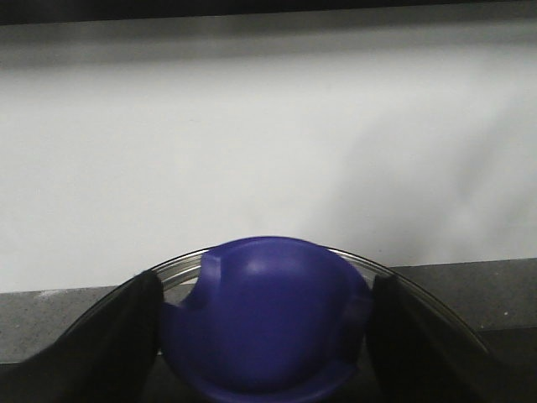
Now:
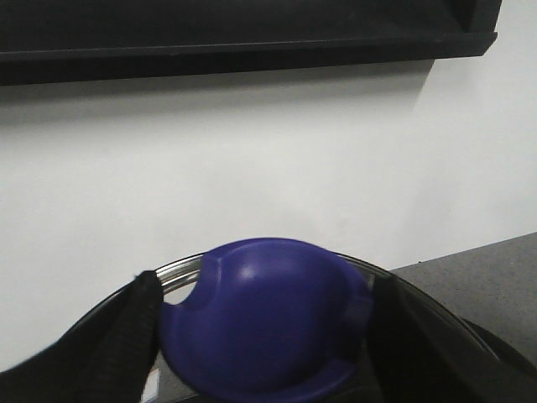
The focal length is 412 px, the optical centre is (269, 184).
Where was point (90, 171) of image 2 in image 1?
[311, 107]
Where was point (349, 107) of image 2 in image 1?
out of view
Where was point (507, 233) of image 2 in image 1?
out of view
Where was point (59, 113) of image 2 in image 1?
[295, 46]
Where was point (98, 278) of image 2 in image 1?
[299, 211]
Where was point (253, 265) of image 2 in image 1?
moved
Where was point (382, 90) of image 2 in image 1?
out of view
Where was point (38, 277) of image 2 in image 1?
[251, 202]
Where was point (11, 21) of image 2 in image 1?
out of view
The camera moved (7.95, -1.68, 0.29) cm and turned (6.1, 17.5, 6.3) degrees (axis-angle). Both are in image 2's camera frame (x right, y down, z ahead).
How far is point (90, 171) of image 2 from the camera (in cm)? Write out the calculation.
In image 1: (311, 107)
Lens distortion: small
Without the rotation = (311, 107) rotated by (-6.1, -17.5, -6.3) degrees = (178, 154)
Parallax in x = 178 - 90 = 88 px
Pixels from centre = 178 - 269 = -91 px
Depth = (focal length · move right - pixels from centre · move ahead) / parallax = (412 · 7.95 - (-91) · 0.29) / 88 = (3275.4 - (-26.39)) / 88 = 3301.79 / 88 = 37.5 cm
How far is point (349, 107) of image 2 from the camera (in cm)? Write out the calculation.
In image 1: out of view, so can't triangulate
Depth ≈ 45.8 cm
